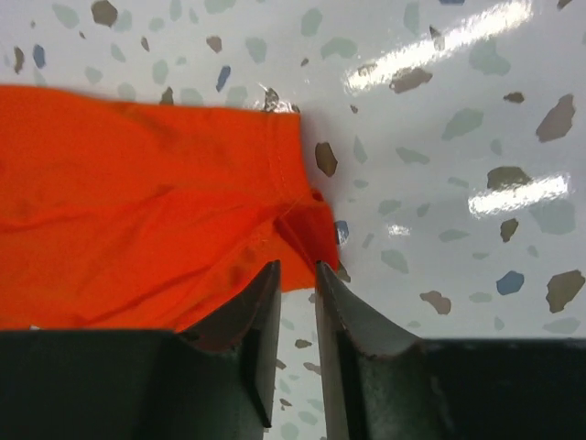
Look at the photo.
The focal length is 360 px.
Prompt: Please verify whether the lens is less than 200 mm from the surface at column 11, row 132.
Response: no

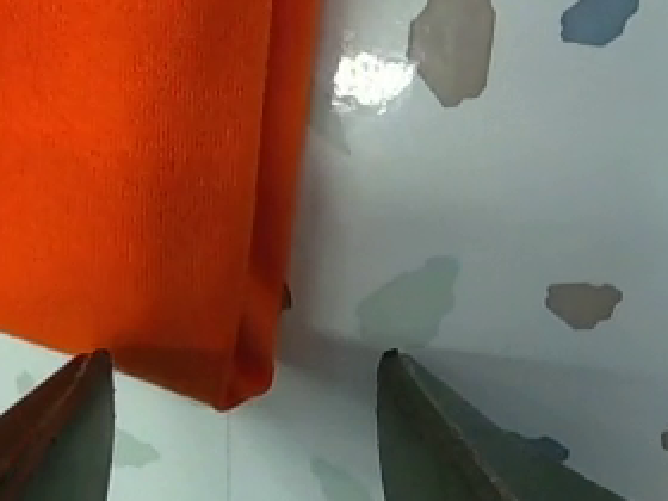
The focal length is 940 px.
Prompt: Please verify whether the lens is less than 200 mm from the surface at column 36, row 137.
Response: yes

